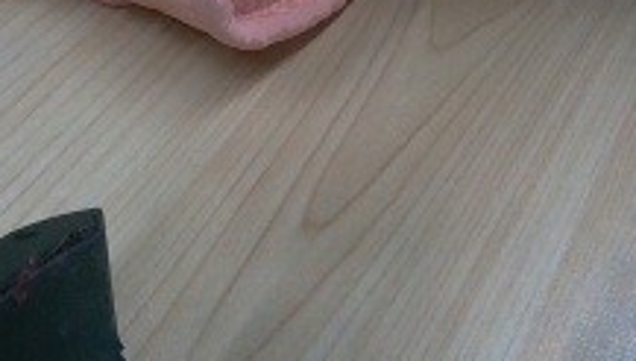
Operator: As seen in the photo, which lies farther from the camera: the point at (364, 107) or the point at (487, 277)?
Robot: the point at (364, 107)
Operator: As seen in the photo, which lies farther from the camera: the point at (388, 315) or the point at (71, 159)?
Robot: the point at (71, 159)
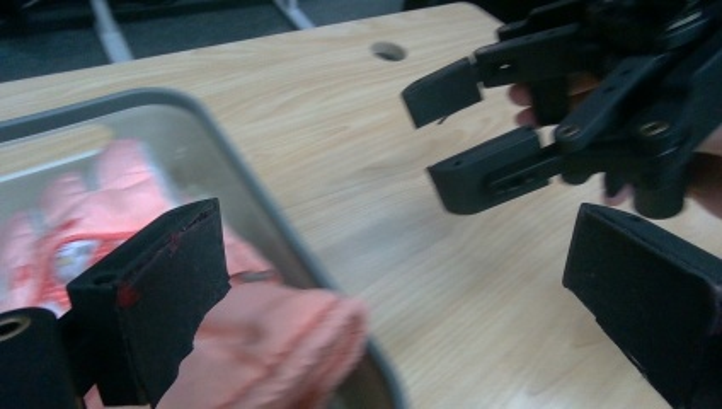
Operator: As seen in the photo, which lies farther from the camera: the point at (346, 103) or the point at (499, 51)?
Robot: the point at (346, 103)
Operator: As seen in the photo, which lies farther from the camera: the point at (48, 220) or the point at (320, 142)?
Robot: the point at (320, 142)
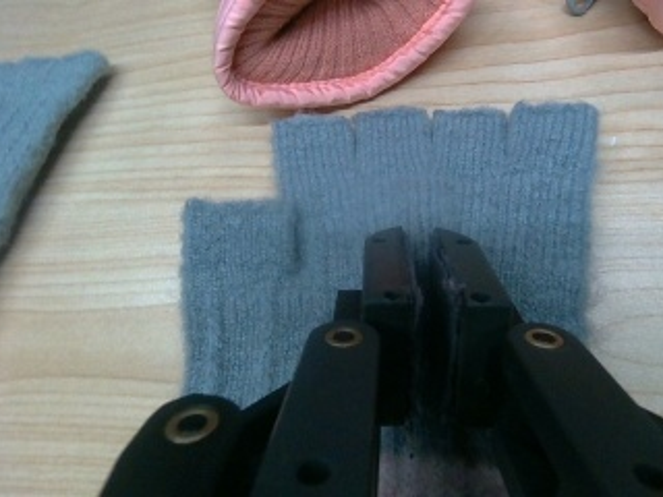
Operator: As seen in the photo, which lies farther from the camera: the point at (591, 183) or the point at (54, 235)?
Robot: the point at (54, 235)
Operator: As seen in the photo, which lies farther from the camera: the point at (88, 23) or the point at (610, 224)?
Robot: the point at (88, 23)
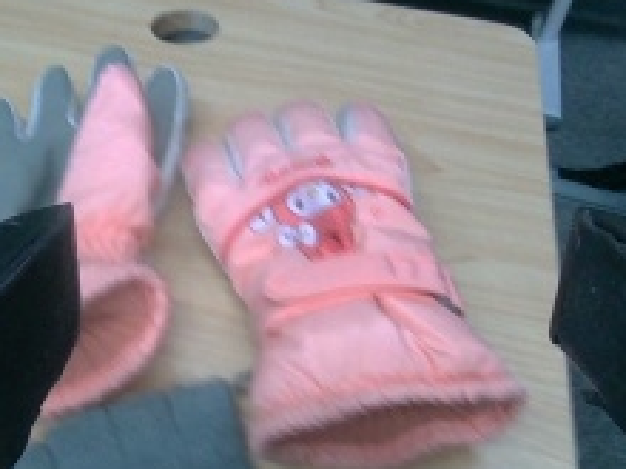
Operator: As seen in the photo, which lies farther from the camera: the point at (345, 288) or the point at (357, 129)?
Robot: the point at (357, 129)
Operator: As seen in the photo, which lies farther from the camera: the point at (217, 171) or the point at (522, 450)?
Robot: the point at (217, 171)
